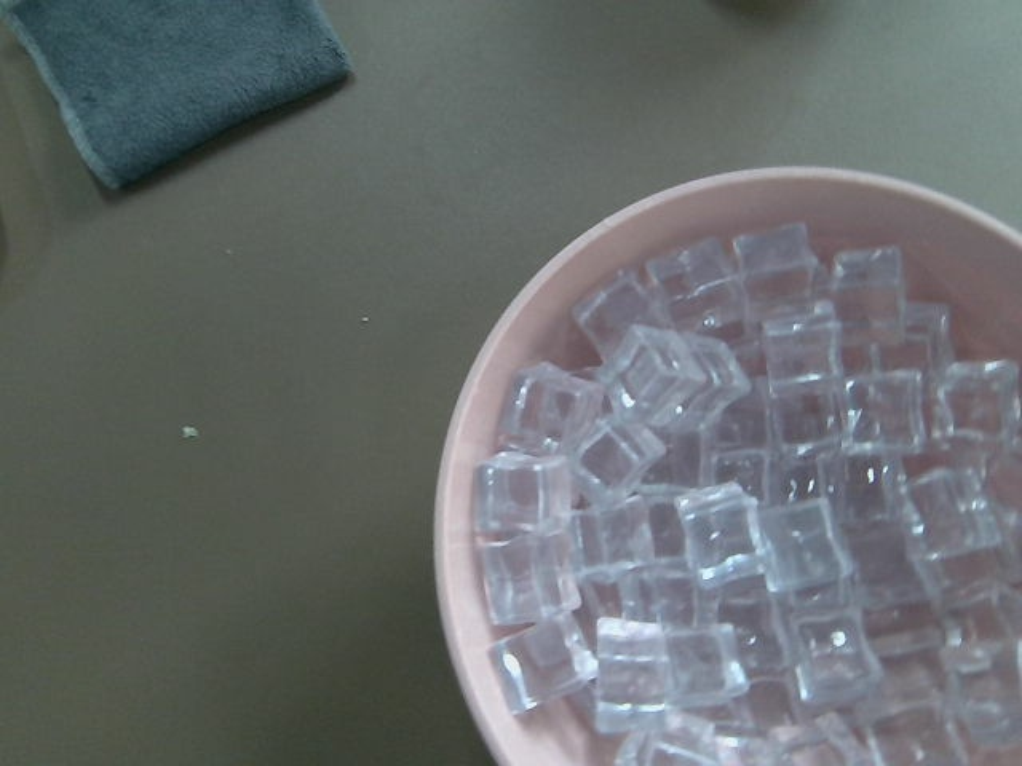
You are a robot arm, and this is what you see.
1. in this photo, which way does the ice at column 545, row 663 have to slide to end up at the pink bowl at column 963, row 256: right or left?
Right
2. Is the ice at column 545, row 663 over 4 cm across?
No
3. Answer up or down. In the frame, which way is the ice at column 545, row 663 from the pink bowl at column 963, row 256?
Down
